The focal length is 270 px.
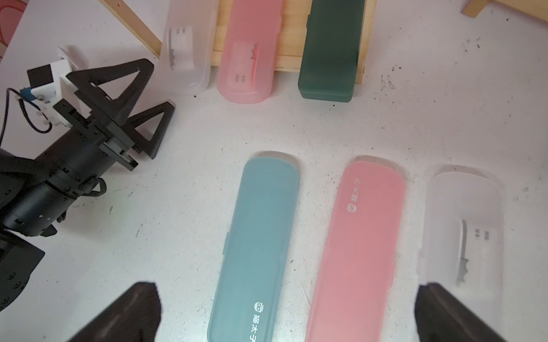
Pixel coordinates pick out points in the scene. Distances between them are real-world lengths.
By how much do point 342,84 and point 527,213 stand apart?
25.0cm

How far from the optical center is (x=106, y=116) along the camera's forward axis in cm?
30.6

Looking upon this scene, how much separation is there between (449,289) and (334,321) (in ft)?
0.42

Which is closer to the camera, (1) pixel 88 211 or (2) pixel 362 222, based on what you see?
(2) pixel 362 222

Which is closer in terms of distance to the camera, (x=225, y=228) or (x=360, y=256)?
(x=360, y=256)

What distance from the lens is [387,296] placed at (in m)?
0.30

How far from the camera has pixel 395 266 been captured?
30.5 centimetres

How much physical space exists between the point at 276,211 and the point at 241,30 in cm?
24.1

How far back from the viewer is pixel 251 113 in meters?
0.39

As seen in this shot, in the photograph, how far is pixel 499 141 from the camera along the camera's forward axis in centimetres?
30.7

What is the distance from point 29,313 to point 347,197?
44.7 cm

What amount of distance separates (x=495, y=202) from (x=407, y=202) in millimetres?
91

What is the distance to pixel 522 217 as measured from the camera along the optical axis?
0.29 m

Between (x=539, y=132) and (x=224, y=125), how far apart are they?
404 millimetres

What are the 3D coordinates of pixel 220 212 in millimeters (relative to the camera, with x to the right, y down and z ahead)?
(-71, 50, 370)

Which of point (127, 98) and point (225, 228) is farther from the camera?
point (225, 228)

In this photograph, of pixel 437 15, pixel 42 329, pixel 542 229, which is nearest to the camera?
pixel 542 229

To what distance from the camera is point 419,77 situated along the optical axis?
34.4 centimetres

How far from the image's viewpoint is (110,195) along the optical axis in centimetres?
41.0

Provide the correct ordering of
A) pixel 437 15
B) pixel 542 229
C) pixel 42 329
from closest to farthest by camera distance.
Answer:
1. pixel 542 229
2. pixel 437 15
3. pixel 42 329

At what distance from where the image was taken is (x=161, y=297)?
1.195 ft

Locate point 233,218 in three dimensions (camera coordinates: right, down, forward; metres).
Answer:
(-0.050, 0.053, 0.347)

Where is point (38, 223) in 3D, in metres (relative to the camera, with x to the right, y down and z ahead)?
(-0.248, 0.050, 0.307)
